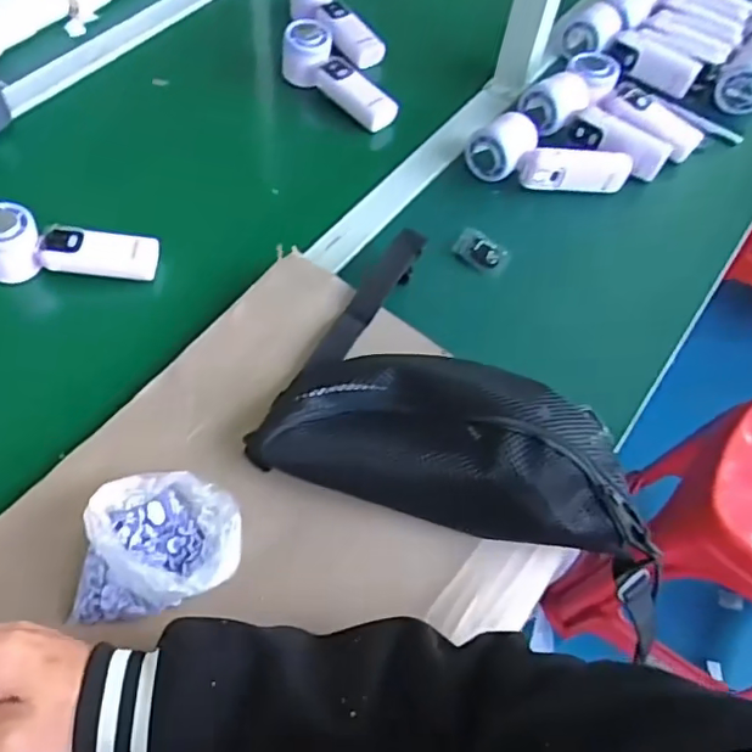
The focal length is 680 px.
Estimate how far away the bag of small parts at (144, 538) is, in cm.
48.4
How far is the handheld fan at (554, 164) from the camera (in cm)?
71.5
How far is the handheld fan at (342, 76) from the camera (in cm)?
78.9
